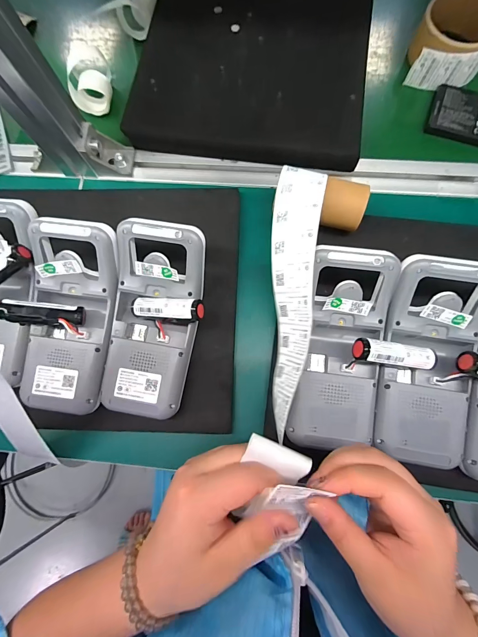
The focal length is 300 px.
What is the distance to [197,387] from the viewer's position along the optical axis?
28.1cm

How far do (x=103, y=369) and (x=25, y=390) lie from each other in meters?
0.07

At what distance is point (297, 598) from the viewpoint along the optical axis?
0.18 metres

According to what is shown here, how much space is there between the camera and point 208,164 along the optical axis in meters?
0.35

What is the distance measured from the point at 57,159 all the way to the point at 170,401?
28.0cm

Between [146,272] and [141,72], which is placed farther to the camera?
[141,72]

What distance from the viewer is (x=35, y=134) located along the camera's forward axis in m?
0.28

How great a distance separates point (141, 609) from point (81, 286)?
241 millimetres

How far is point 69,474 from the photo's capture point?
37.60 inches

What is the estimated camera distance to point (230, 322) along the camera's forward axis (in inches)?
11.67

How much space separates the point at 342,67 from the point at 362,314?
276 millimetres

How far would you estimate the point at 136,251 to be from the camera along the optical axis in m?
0.28

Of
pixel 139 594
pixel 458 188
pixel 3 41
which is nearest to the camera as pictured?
pixel 139 594

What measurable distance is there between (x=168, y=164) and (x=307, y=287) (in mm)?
243

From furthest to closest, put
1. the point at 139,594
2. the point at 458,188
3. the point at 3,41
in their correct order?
the point at 458,188 → the point at 3,41 → the point at 139,594

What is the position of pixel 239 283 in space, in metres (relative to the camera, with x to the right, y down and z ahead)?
(0.001, -0.037, 0.313)

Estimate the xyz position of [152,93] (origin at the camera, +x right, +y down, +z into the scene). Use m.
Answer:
(-0.095, -0.245, 0.327)

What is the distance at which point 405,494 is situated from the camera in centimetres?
17.2

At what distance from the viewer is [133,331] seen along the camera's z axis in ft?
0.94

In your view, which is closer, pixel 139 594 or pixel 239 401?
pixel 139 594

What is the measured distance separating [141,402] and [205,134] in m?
0.28

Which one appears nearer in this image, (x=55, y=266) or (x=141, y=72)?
(x=55, y=266)

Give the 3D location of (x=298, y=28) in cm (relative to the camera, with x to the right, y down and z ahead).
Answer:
(6.7, -32.9, 34.0)
